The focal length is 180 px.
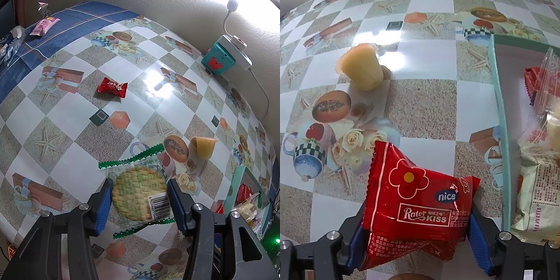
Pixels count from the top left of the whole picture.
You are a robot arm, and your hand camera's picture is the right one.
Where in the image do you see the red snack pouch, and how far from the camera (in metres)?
[418, 205], 0.081 metres

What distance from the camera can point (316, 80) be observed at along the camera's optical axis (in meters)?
0.189

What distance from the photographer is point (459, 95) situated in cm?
15.8

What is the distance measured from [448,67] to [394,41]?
77mm

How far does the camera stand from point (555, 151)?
0.350ft

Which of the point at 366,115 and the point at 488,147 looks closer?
the point at 488,147

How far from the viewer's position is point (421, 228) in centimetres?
8.0

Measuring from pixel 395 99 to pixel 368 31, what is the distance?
5.04 inches

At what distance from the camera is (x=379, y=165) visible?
8.5 cm

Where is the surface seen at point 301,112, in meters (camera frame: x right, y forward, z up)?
(-0.142, 0.178, 0.037)

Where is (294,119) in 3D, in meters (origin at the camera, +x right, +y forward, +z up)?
(-0.155, 0.177, 0.029)

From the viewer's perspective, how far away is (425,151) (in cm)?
14.7

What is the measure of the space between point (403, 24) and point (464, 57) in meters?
0.099

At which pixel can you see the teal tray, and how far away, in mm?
(498, 102), 134 mm

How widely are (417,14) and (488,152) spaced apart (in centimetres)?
20.4

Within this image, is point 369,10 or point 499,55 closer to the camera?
point 499,55

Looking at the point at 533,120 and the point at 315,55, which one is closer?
the point at 533,120

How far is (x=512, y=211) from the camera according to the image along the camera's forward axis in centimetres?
11.4

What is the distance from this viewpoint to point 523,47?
14.6 centimetres
